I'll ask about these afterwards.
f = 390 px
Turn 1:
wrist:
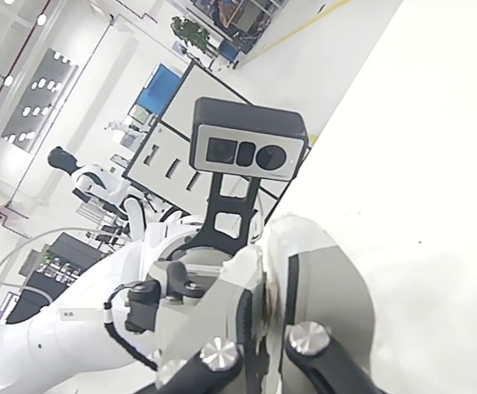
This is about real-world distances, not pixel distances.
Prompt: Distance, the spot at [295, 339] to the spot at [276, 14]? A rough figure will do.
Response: 237 in

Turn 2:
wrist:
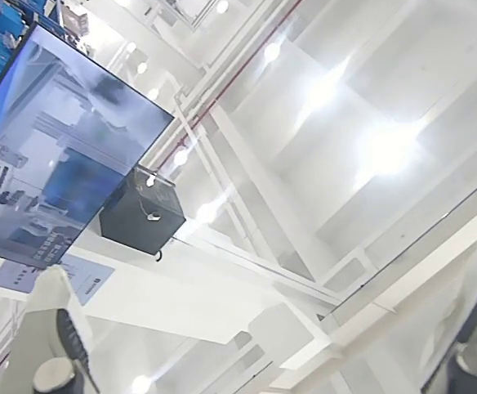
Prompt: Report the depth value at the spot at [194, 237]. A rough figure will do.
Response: 135 in

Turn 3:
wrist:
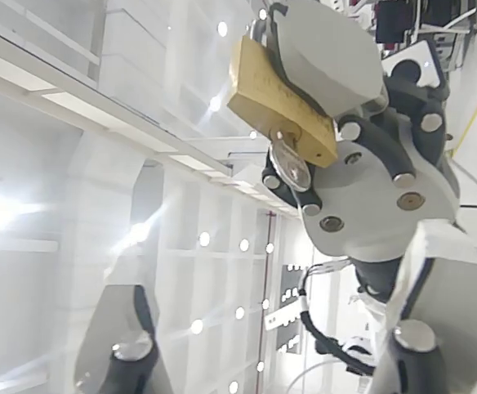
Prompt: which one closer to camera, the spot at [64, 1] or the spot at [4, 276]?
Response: the spot at [4, 276]

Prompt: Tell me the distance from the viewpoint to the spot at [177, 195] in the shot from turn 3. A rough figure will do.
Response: 197 in

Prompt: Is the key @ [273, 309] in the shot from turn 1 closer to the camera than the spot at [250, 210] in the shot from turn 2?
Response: yep

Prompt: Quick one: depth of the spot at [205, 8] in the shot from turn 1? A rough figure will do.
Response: 210 in

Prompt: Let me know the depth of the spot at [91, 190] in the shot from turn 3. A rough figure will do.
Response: 153 in

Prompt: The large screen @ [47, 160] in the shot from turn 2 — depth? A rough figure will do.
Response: 84 in

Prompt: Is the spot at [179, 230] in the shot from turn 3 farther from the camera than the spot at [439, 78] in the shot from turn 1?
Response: yep

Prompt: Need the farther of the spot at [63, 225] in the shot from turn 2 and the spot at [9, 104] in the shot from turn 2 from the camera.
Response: the spot at [63, 225] in the shot from turn 2

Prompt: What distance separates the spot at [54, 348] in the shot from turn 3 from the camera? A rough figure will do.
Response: 136 in

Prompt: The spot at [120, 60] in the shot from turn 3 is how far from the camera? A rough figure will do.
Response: 160 in

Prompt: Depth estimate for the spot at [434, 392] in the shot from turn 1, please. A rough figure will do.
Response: 9 in

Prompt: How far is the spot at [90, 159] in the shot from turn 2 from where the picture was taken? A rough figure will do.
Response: 87 in

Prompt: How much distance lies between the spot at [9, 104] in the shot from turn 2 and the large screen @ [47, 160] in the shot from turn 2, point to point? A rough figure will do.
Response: 14 in

